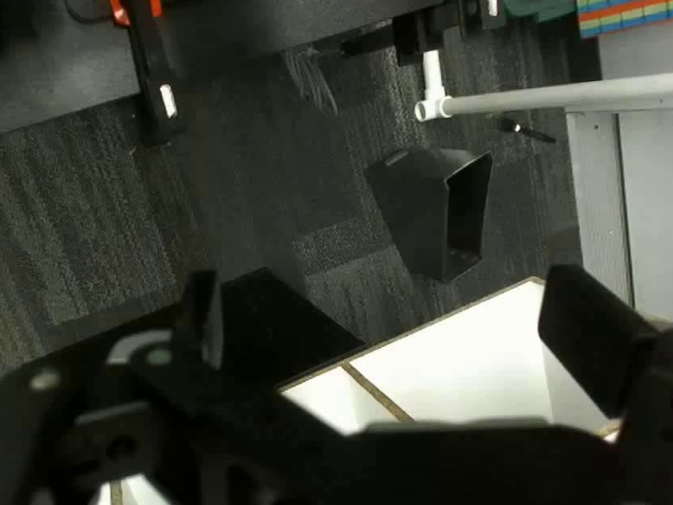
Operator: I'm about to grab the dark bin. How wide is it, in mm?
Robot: The dark bin: about 215 mm.
